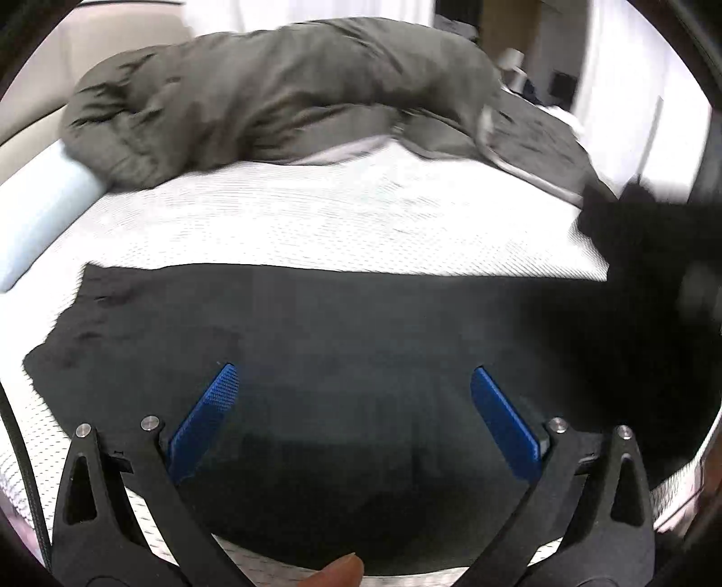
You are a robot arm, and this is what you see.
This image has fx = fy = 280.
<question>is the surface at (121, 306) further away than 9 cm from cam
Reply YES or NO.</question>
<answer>YES</answer>
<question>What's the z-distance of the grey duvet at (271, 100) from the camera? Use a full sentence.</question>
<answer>The depth of the grey duvet at (271, 100) is 41.1 cm.</answer>
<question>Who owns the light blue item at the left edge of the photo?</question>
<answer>The photo does not show who owns it, so I cannot tell.</answer>
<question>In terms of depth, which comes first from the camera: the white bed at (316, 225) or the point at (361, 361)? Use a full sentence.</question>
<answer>Of the white bed at (316, 225) and the point at (361, 361), the one in front from the camera's view is the point at (361, 361).</answer>
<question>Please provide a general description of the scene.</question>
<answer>A dark piece of fabric is spread out on a bed with a white, textured cover, and a bunched grey duvet lies behind it. A gripper with blue pads on its dark fingers is visible in the foreground, and a fingertip appears at the bottom edge. A light blue item lies at the left, and white curtains hang in the background.</answer>
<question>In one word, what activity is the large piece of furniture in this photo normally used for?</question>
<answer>Sleeping</answer>
